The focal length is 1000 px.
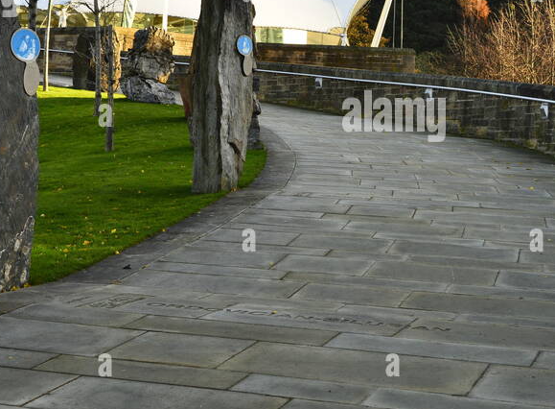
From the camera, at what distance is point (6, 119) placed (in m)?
7.46

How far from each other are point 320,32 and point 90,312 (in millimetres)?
41833

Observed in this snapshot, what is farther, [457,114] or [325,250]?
[457,114]

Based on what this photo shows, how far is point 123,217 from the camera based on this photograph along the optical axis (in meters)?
10.7

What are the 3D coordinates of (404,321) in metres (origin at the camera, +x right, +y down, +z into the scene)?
(0.82, 0.76, 6.48)

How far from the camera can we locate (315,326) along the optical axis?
6382 millimetres

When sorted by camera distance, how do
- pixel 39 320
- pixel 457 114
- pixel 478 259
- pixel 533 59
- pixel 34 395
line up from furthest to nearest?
pixel 533 59 → pixel 457 114 → pixel 478 259 → pixel 39 320 → pixel 34 395

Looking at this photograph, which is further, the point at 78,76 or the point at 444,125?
the point at 78,76

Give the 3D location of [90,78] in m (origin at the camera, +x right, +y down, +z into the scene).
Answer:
(-5.40, -3.68, 29.79)

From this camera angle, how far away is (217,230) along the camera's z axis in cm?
970

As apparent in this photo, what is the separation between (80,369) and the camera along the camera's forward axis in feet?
18.5

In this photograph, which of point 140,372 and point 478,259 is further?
point 478,259

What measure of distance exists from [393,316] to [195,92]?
615cm

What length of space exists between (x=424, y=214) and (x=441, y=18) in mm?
49876

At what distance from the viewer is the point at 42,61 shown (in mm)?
33630

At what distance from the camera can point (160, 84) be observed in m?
24.1

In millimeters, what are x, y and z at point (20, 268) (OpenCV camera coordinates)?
(-1911, 472, 7811)

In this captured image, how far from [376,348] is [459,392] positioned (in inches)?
34.6

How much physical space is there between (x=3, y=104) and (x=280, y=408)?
3.62 metres

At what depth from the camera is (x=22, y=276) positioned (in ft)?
25.7

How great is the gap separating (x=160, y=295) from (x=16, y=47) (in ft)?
6.83

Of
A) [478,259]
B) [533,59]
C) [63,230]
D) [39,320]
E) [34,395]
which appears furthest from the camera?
[533,59]

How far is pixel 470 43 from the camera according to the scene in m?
41.9
